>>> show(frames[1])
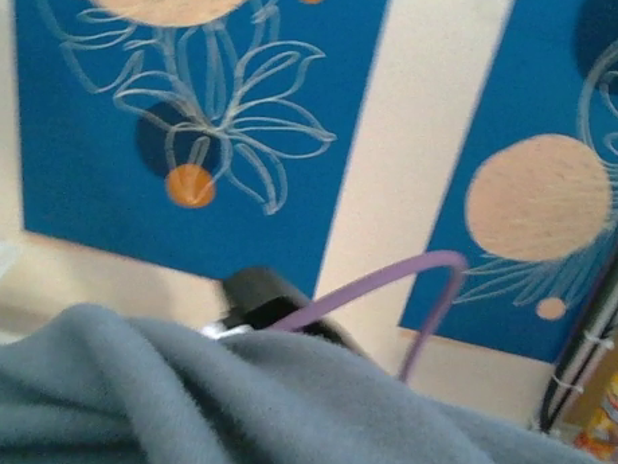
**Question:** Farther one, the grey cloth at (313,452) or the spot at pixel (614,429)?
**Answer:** the spot at pixel (614,429)

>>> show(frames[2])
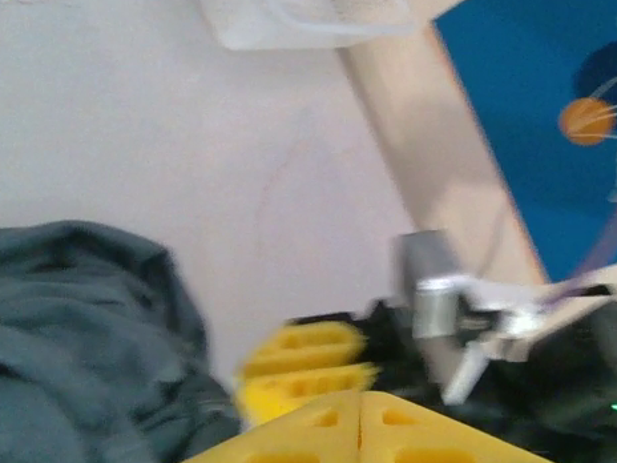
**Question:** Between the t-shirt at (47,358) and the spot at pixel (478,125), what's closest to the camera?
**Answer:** the t-shirt at (47,358)

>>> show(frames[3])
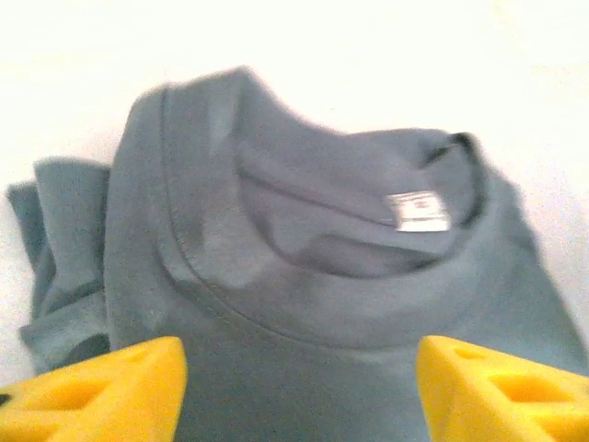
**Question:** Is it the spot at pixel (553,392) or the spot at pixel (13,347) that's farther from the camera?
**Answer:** the spot at pixel (13,347)

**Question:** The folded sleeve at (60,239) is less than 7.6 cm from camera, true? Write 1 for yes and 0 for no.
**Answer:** 0

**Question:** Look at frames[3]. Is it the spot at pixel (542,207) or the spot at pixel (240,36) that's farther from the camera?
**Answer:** the spot at pixel (542,207)

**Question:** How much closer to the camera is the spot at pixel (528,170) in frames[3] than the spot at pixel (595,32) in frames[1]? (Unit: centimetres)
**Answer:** 23.6 cm

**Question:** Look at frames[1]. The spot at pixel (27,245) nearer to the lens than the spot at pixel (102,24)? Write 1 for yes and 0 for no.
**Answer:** 0

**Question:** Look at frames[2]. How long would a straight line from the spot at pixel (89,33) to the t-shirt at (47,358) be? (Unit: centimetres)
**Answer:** 31.2 cm

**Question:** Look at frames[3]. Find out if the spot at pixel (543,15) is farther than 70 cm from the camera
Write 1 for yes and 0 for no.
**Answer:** 0

